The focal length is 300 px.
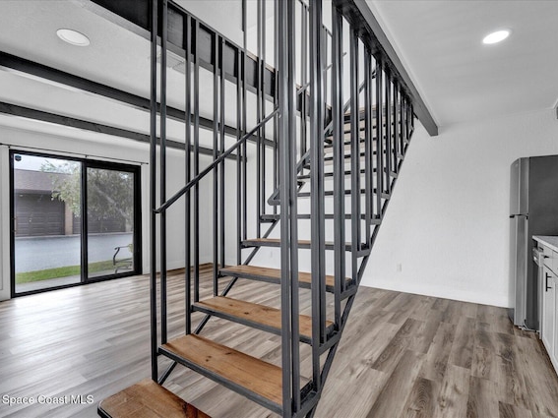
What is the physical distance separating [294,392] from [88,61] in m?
3.01

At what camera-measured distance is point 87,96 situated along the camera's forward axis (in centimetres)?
330

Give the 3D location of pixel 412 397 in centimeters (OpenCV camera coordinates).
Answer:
(84, 118, 190)

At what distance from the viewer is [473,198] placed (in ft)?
12.6

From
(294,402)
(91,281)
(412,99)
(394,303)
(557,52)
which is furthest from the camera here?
(91,281)

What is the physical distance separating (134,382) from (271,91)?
8.61ft

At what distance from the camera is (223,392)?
6.49 ft

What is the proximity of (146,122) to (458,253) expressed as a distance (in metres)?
4.56

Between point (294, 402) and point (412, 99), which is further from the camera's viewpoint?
point (412, 99)

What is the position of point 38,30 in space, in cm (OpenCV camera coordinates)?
(-172, -128, 216)

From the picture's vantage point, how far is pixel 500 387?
2006mm

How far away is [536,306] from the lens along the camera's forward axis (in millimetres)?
2856

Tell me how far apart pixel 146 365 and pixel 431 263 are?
359 cm

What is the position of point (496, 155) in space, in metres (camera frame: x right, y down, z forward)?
(2.66, -0.65, 3.72)

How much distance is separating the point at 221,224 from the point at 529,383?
2.34m

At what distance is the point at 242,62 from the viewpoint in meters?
2.35

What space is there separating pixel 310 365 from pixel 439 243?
8.74 ft

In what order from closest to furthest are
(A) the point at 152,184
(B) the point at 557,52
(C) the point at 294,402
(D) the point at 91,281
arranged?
(C) the point at 294,402 → (A) the point at 152,184 → (B) the point at 557,52 → (D) the point at 91,281

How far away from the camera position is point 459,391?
1955mm

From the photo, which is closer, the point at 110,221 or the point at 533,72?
the point at 533,72

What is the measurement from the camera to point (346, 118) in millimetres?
3482

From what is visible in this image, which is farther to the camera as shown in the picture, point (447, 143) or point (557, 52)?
point (447, 143)

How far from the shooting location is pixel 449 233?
3990 mm
